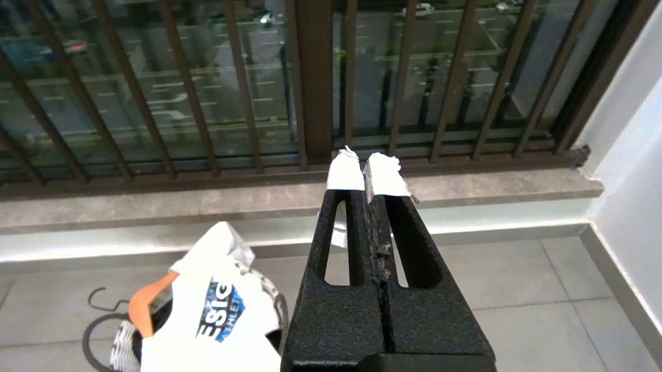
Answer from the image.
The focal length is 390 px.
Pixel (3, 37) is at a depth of 82.1 centimetres.
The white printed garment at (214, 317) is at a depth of 86.3 centimetres.
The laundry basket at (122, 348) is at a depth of 84.3 centimetres.
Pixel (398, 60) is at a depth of 91.5 centimetres.
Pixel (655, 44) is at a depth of 89.0 centimetres.
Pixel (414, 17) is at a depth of 82.9 centimetres.
